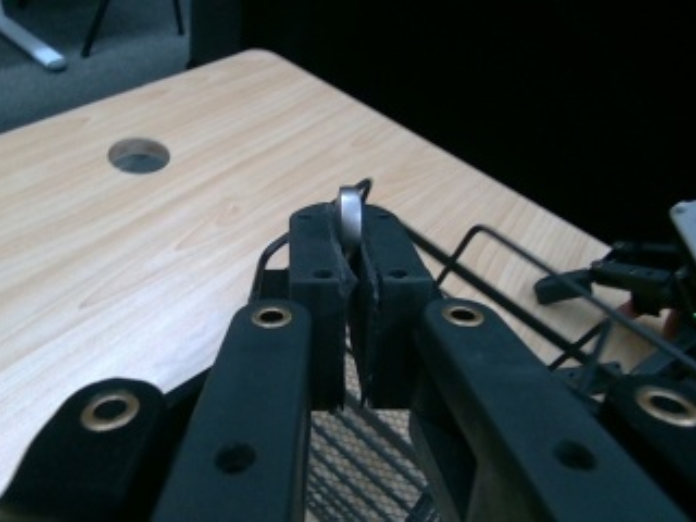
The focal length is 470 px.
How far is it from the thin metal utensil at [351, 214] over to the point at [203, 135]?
About 358 millimeters.
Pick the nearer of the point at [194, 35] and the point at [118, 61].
The point at [194, 35].
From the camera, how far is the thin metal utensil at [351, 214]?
About 104 millimeters.
